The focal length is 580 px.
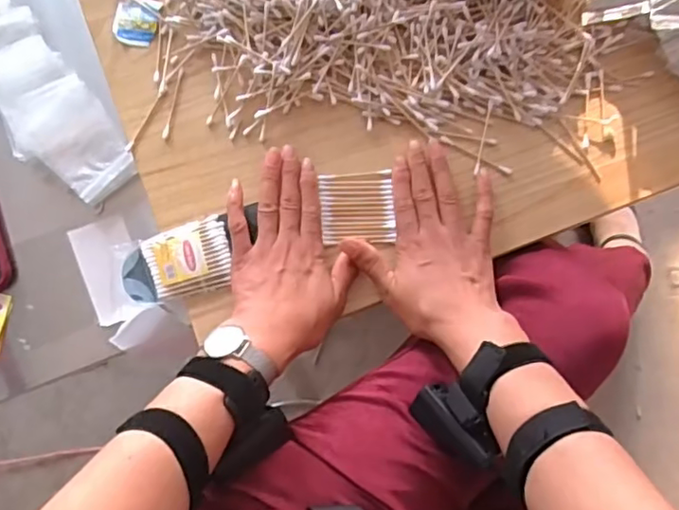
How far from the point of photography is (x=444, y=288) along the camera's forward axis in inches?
18.99

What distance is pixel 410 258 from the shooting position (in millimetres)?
508

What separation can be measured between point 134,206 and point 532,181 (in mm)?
399

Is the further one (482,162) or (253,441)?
(482,162)

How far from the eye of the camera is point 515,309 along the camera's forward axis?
500 millimetres

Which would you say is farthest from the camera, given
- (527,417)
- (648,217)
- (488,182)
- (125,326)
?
(648,217)

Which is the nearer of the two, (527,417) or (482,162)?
(527,417)

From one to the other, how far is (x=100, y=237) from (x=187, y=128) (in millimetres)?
155

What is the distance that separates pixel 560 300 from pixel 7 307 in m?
0.532

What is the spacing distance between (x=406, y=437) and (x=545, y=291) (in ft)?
0.557

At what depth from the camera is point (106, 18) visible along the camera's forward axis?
0.573 metres

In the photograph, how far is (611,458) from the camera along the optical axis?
1.144ft

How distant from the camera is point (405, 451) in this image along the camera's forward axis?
0.444 m

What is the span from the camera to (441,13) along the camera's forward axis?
55.0 centimetres

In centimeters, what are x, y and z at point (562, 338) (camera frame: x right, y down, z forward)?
(18.4, 6.9, 48.2)

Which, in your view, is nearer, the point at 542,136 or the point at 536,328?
the point at 536,328

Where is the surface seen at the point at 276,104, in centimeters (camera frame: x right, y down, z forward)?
(-6.0, -14.3, 55.5)

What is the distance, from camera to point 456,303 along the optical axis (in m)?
0.470

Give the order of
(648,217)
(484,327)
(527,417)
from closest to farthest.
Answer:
(527,417) < (484,327) < (648,217)

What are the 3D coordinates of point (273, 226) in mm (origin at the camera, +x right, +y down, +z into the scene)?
(-59, -26, 521)

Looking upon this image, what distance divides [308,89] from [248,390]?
289 millimetres

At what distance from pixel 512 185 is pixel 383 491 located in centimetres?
29.5

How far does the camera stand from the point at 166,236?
53.5cm
